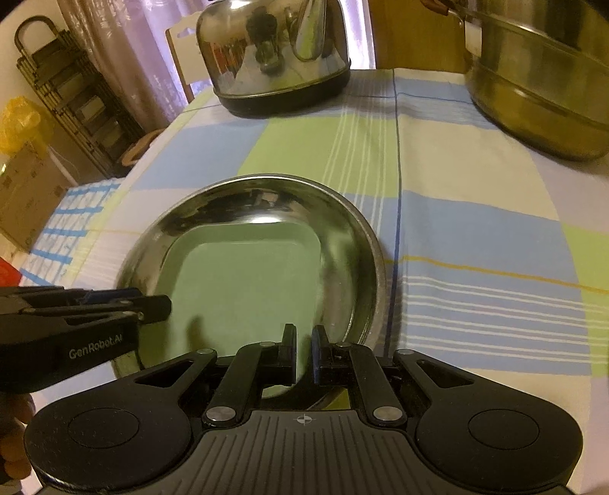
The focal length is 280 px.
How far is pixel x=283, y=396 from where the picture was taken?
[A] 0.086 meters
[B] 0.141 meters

B

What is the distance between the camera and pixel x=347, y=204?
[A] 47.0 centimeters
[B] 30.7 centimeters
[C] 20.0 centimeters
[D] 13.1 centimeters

C

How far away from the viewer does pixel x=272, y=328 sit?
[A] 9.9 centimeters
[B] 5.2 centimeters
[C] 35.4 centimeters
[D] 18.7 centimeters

D

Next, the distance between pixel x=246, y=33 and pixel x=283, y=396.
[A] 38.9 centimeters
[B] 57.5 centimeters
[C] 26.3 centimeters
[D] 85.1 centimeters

A

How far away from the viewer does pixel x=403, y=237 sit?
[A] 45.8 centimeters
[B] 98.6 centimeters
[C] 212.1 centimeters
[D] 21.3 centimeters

D

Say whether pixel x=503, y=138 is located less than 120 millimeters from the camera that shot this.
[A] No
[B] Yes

A

